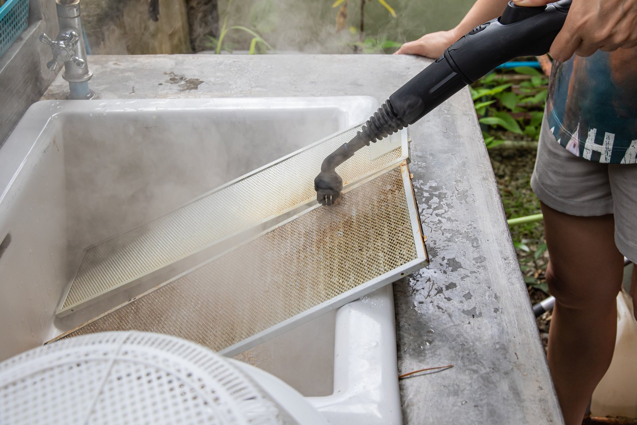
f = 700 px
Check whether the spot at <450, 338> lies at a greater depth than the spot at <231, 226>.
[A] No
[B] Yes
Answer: A
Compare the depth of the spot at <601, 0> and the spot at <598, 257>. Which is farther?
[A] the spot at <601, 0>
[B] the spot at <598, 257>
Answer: B
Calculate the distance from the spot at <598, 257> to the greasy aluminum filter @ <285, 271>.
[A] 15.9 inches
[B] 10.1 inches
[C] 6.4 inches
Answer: A
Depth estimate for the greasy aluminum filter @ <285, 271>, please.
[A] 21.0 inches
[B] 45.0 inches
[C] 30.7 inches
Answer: C
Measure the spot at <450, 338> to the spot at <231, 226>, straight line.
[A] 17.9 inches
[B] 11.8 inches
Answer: B
